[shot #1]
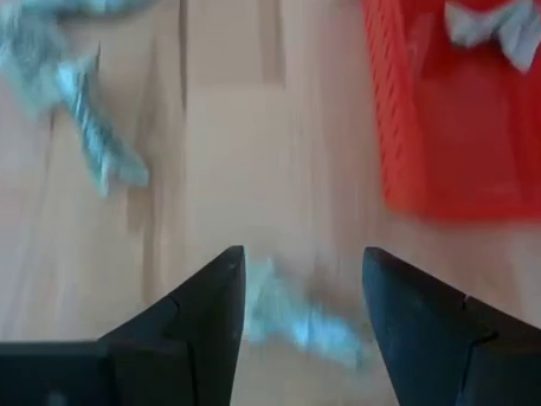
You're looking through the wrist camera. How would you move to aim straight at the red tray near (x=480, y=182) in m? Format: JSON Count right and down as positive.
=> {"right_m": 0.076, "down_m": -0.007}
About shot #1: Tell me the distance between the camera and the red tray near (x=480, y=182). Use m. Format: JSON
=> {"result_m": 0.157}
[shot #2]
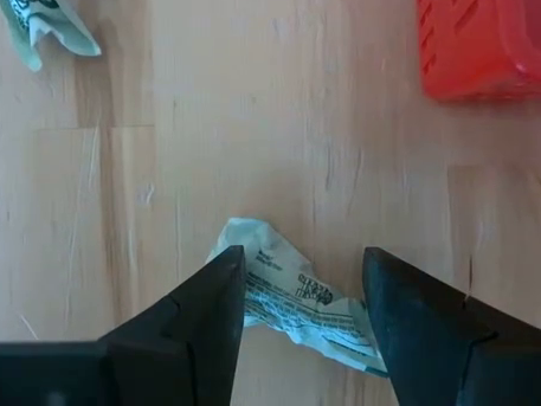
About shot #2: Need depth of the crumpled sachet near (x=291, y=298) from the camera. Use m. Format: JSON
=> {"result_m": 0.106}
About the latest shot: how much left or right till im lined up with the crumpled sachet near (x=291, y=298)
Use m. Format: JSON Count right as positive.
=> {"right_m": -0.004}
